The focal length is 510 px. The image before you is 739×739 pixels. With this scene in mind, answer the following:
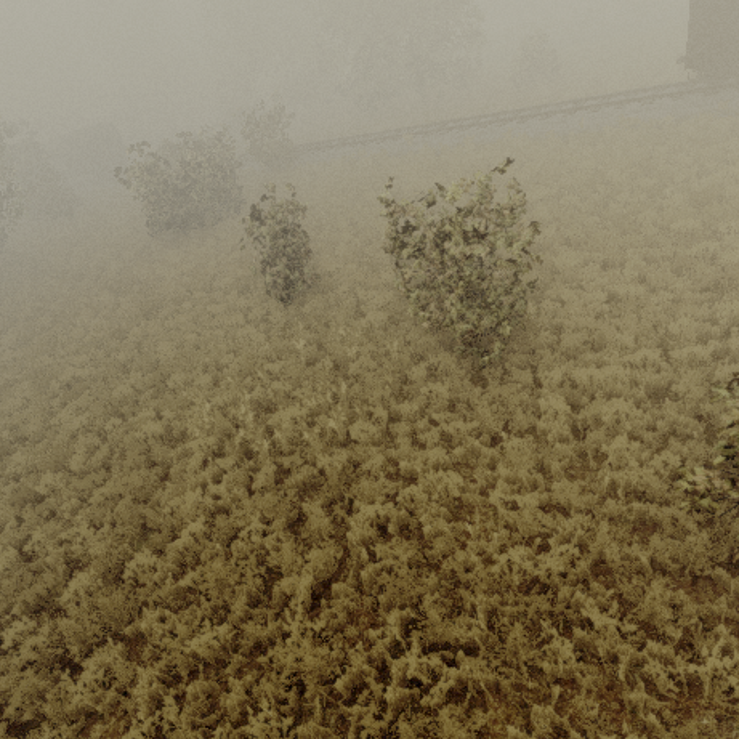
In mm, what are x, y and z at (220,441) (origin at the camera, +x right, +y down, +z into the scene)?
(-3275, 1562, 10942)

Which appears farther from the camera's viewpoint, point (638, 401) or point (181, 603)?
point (638, 401)

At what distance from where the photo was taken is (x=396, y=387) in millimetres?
11013

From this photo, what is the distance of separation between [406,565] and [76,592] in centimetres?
566

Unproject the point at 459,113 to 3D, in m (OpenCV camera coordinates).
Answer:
(5.09, -14.92, 30.27)

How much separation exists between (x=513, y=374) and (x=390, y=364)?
275 centimetres

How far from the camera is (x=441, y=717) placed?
559cm

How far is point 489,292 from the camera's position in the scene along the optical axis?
412 inches

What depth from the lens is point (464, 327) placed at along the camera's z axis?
10095 mm

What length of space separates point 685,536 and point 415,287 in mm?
6489

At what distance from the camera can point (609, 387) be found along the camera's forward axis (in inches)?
372

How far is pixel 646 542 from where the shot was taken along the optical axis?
728 cm

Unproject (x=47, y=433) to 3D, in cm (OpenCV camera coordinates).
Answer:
(-847, 167, 1280)

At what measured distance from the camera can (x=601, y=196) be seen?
55.4ft

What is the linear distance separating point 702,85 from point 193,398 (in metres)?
23.9

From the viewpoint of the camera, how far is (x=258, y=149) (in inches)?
1214

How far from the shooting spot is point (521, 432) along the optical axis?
9486 millimetres

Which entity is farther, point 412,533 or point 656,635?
point 412,533

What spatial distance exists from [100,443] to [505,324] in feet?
32.3

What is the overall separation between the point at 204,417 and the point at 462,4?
32927 millimetres

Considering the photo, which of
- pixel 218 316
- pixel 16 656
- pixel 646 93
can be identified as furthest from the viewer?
pixel 646 93

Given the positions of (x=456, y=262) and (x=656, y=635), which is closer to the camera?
(x=656, y=635)

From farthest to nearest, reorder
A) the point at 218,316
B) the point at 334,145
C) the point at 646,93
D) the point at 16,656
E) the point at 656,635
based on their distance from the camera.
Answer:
the point at 334,145 > the point at 646,93 > the point at 218,316 > the point at 16,656 > the point at 656,635
